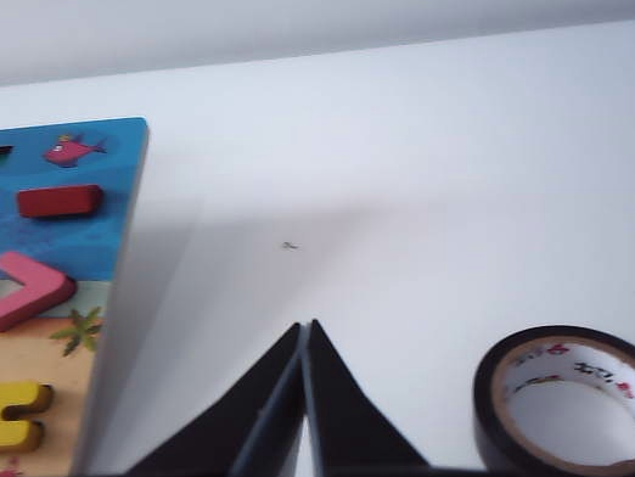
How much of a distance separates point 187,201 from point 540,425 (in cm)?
23.5

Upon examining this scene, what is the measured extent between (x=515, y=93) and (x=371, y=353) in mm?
261

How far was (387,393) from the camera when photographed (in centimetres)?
20.9

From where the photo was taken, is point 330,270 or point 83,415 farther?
point 330,270

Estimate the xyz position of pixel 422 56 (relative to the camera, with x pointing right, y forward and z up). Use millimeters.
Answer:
(92, 481, 159)

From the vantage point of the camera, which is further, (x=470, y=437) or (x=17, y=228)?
(x=17, y=228)

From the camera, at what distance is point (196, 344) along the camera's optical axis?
24.5cm

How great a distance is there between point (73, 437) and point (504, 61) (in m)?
0.41

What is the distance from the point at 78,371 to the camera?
19.9 centimetres

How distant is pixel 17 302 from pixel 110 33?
1.305 ft

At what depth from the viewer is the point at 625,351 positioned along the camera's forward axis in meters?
0.18

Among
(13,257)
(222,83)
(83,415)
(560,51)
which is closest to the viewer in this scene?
(83,415)

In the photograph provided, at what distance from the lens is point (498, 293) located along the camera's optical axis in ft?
0.79

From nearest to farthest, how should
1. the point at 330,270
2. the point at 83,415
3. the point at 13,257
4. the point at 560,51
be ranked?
the point at 83,415 < the point at 13,257 < the point at 330,270 < the point at 560,51

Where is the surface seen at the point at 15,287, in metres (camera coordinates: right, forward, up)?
(-0.123, 0.231, -0.020)

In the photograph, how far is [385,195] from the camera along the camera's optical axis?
31.6cm

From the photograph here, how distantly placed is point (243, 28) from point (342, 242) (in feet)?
1.08

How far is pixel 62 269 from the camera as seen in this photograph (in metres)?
0.23

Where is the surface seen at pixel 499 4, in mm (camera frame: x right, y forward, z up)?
(170, 514, 219)

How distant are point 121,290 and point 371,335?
0.433ft

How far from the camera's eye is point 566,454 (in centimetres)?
17.8

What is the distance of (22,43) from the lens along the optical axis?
0.54 metres

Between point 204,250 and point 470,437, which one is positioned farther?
point 204,250
